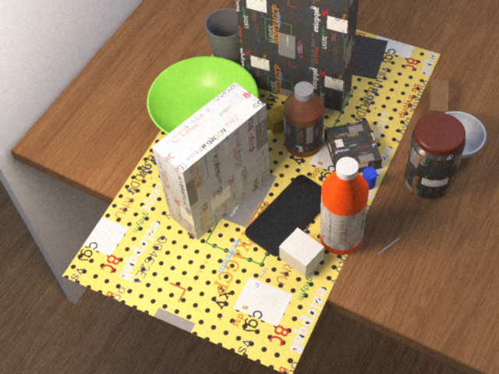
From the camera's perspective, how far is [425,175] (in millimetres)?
1188

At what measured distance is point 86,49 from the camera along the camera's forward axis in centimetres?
150.6

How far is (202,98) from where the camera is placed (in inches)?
54.29

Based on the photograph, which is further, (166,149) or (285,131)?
(285,131)

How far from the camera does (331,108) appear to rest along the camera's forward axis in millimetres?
1352

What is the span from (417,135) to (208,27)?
0.436 metres

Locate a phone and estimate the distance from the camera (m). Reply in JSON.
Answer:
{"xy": [286, 214], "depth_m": 1.229}

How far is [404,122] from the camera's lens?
52.33 inches

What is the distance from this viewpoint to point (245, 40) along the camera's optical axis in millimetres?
1300

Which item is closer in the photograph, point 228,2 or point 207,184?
point 207,184

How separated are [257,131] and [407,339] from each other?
0.375 m

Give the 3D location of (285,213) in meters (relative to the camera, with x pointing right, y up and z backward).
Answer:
(0.058, -0.042, -1.230)

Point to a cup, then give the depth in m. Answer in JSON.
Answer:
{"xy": [224, 27], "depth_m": 1.393}

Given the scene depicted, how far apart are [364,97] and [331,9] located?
242mm

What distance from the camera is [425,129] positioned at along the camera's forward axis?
115.7 centimetres

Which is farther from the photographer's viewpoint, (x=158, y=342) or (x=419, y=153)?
(x=158, y=342)

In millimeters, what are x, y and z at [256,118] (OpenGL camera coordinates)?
(11, 100, -1131)

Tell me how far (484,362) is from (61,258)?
0.999 metres

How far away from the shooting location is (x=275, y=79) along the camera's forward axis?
135.1 centimetres
